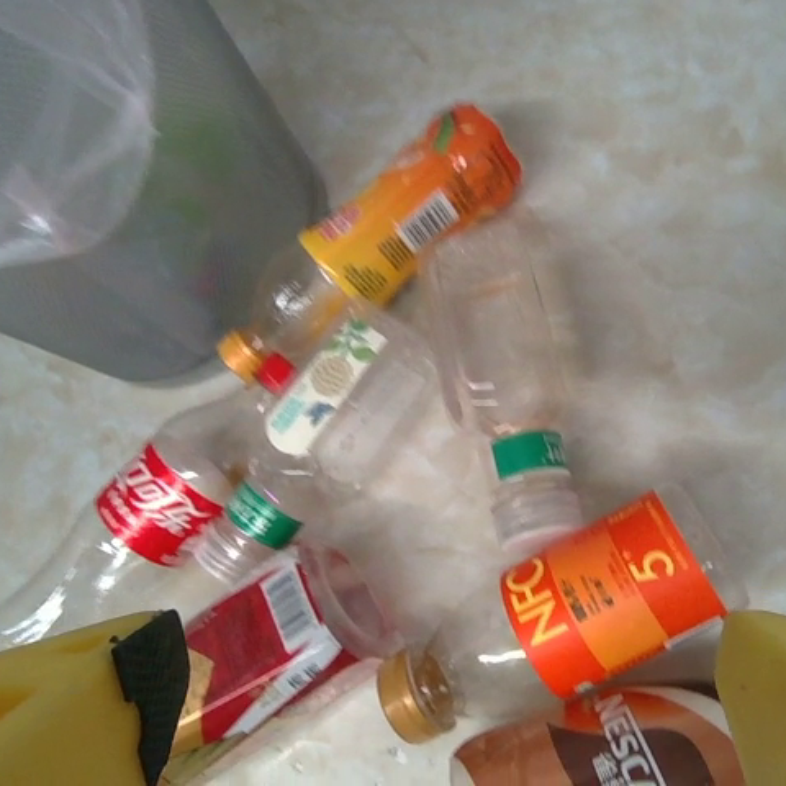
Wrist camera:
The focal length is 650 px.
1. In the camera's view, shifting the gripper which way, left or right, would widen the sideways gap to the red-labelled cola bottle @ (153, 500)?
right
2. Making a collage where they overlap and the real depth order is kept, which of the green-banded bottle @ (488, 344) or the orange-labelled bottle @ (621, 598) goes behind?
the green-banded bottle
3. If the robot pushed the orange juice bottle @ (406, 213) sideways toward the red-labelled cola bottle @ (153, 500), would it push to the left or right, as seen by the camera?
left
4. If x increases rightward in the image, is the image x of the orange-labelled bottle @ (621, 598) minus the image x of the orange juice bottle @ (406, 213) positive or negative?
positive
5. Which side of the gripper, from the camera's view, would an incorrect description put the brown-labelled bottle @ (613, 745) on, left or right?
left
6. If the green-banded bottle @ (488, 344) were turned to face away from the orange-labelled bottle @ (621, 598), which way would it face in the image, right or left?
left
